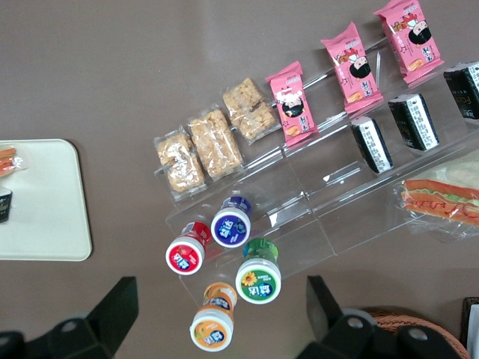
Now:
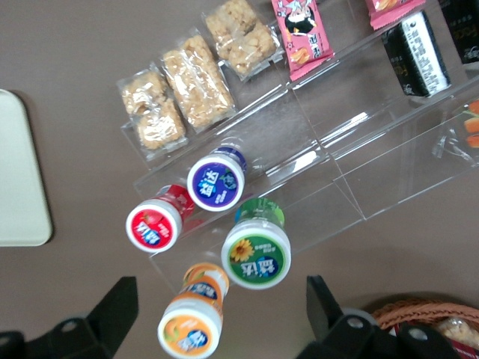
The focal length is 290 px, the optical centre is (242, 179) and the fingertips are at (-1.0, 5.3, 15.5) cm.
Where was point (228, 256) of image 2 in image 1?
[240, 282]
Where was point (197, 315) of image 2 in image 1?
[217, 321]
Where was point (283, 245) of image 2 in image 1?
[276, 276]
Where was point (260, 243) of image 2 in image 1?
[261, 274]
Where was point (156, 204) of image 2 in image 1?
[187, 241]
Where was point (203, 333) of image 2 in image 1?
[221, 332]
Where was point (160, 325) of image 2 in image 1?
[191, 327]
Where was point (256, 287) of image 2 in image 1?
[258, 302]
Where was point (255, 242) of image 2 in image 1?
[258, 273]
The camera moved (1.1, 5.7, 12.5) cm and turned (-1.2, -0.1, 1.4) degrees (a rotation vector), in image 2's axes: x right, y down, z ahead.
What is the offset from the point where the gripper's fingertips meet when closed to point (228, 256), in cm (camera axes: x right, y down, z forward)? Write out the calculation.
In image 1: (240, 282)
Lens distortion: small
Without the rotation = (240, 282) rotated by (1.2, 0.1, -1.4) degrees = (243, 275)
Shift in y = 275 − 256 = 19 px
Pixels from centre = 275 − 179 = 96 px
Depth = (focal length × move down − pixels from centre × move ahead) ÷ shift = (290 × 5.7 − 96 × 12.5) ÷ 19 = (1653 − 1200) ÷ 19 = 453 ÷ 19 = 23.8 cm
Right of the camera = (x − centre x) × depth ÷ focal length = (228 − 242) × 23.8 ÷ 290 = -1.1 cm
Down from the camera = (y − centre y) × depth ÷ focal length = (256 − 179) × 23.8 ÷ 290 = 6.3 cm
Offset = (right, down, depth) − fingertips = (-1.1, 6.3, 23.8) − (-1.0, 5.3, 15.5) = (-0.1, 1.0, 8.3) cm
Would the fingertips close on that exact spot? no
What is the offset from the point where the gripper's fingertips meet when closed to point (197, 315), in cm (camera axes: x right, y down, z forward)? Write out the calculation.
In image 1: (217, 321)
Lens distortion: small
Without the rotation = (217, 321) rotated by (1.2, 0.1, -1.4) degrees = (221, 314)
Shift in x = 221 − 197 = 24 px
Pixels from centre = 221 − 242 = -21 px
Depth = (focal length × move right − pixels from centre × move ahead) ÷ shift = (290 × 1.1 − (-21) × 12.5) ÷ 24 = (319 − (-262.5)) ÷ 24 = 581.5 ÷ 24 = 24.2 cm
Right of the camera ≈ -3.8 cm
Down from the camera ≈ 11.5 cm
Offset = (right, down, depth) − fingertips = (-3.8, 11.5, 24.2) − (-1.0, 5.3, 15.5) = (-2.8, 6.2, 8.7) cm
Would the fingertips close on that exact spot? no
